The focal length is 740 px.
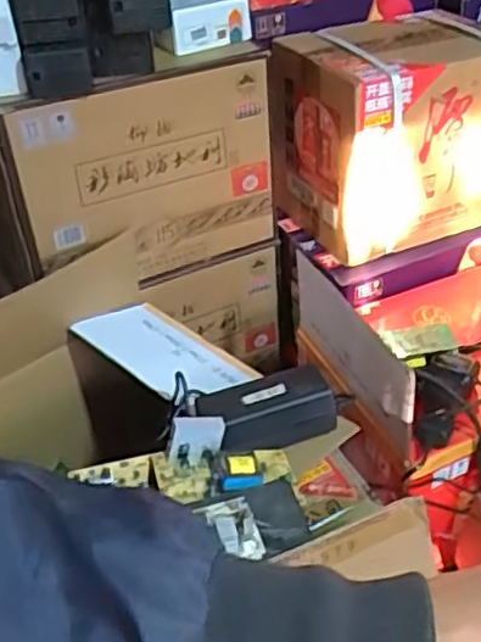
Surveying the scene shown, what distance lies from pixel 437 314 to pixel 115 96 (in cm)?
54.7

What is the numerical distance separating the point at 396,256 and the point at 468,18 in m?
0.41

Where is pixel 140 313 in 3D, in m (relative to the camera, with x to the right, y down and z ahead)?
(-0.144, -0.014, 1.098)

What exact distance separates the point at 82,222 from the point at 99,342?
0.545 feet

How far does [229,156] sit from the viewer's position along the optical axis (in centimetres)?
108.3

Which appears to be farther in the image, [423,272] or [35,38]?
[423,272]

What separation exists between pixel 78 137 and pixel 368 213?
418 millimetres

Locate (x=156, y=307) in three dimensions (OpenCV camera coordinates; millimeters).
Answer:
(-126, -24, 1141)

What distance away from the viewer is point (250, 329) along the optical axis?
4.191 feet

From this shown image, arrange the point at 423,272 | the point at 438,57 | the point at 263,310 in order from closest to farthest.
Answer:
the point at 438,57, the point at 423,272, the point at 263,310

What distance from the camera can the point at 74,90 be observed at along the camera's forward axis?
2.972ft

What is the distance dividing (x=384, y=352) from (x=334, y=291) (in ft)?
0.50

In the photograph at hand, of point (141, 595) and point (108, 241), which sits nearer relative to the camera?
point (141, 595)

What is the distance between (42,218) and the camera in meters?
0.99

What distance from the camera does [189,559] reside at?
248 mm

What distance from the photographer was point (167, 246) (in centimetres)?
110.8

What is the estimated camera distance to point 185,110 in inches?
39.57

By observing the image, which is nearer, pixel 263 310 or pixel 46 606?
pixel 46 606

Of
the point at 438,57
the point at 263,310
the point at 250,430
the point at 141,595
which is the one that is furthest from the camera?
the point at 263,310

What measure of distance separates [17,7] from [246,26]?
314mm

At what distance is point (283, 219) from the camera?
3.973 feet

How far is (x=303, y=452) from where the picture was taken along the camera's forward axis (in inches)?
33.61

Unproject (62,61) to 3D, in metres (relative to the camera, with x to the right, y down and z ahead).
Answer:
(-0.212, -0.313, 0.881)
